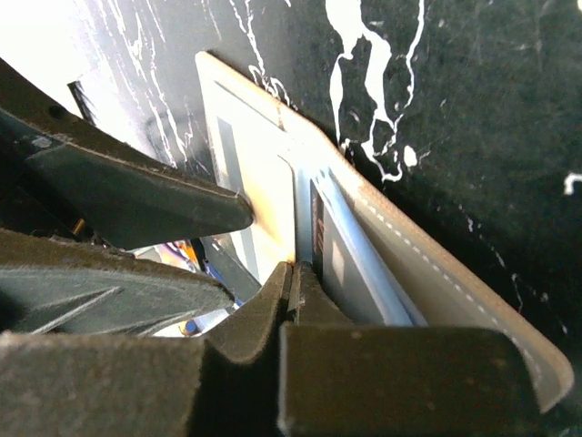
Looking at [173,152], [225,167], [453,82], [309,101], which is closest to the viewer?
[453,82]

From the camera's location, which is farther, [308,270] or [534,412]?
[308,270]

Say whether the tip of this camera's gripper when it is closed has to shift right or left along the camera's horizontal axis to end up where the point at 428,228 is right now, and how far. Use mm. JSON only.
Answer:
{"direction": "right", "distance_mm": 33}

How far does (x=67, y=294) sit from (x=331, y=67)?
10.9 cm

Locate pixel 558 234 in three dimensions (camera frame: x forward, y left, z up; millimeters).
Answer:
(67, -48, -3)

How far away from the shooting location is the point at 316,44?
0.099 meters

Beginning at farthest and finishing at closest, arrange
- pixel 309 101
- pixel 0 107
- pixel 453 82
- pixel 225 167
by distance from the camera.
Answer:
pixel 225 167
pixel 0 107
pixel 309 101
pixel 453 82

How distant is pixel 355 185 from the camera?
0.101m

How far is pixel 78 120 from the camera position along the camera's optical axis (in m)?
0.154

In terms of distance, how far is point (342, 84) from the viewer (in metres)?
0.098

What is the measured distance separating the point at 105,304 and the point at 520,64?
0.444ft

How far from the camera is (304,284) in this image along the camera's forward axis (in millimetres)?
114

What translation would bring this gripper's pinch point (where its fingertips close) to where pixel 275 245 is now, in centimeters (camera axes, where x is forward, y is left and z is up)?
(1.0, 0.7, 0.8)

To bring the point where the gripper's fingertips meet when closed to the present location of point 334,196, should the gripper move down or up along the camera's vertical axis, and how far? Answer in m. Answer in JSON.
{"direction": "up", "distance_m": 0.025}

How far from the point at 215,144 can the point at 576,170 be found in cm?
14.4

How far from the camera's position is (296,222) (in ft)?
0.451

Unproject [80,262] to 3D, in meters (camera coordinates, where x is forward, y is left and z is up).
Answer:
(0.120, 0.063, -0.013)

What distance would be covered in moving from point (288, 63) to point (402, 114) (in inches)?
1.69

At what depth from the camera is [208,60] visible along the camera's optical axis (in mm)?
153

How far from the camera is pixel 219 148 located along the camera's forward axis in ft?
0.574

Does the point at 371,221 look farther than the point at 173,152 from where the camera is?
No

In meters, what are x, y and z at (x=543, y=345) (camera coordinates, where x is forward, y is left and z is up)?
(0.070, -0.047, -0.024)

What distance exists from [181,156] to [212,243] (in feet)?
0.293

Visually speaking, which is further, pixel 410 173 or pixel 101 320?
pixel 101 320

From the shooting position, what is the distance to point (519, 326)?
0.238ft

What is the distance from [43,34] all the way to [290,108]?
1.906 feet

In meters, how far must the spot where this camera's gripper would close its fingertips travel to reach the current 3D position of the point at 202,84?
0.085
